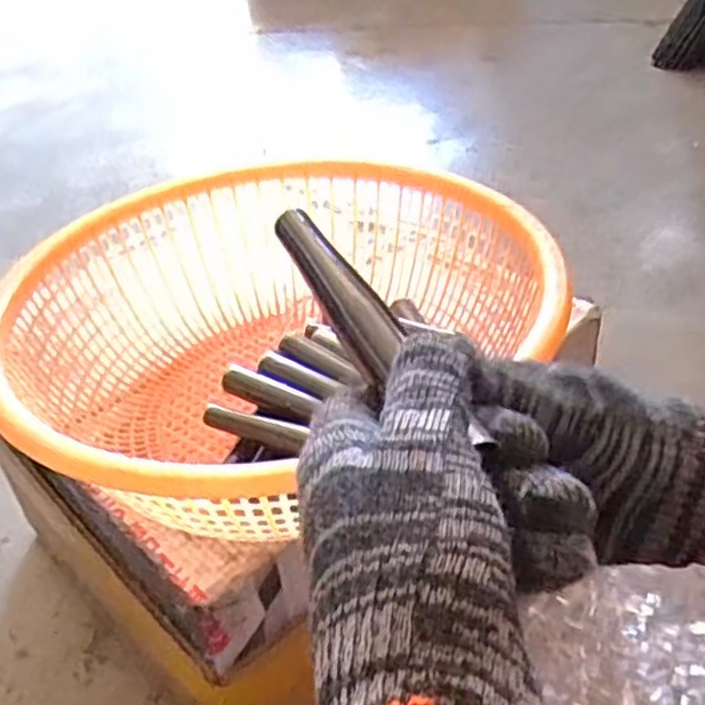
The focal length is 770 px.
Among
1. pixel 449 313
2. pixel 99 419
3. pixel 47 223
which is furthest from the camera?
pixel 47 223

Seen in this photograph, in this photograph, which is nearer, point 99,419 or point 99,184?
point 99,419

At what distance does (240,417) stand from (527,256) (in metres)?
0.24

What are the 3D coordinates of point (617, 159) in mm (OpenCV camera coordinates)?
(535, -390, 1574)

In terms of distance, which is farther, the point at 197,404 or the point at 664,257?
the point at 664,257

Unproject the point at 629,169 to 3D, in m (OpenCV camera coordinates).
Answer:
(0.543, -0.357, 1.528)

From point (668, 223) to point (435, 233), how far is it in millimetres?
892

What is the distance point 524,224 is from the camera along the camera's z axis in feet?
1.94

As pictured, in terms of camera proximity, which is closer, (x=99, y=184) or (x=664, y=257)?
(x=664, y=257)

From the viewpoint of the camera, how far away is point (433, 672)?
164 millimetres

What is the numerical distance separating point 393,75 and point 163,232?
162.8 cm

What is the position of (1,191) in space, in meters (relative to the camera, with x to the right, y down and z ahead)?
(-0.705, -0.324, 1.551)

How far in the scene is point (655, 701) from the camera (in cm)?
67.7

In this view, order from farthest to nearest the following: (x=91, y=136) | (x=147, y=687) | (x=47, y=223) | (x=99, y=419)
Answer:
(x=91, y=136)
(x=47, y=223)
(x=147, y=687)
(x=99, y=419)

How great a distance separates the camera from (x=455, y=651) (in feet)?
0.55

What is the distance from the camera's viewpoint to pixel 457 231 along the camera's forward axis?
2.170 feet

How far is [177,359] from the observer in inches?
26.97

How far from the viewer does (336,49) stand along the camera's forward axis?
224.6cm

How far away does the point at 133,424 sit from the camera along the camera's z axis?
2.028ft

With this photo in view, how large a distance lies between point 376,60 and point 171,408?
5.931 feet

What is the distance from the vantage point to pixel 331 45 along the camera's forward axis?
7.420ft

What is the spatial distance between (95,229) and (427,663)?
0.57 metres
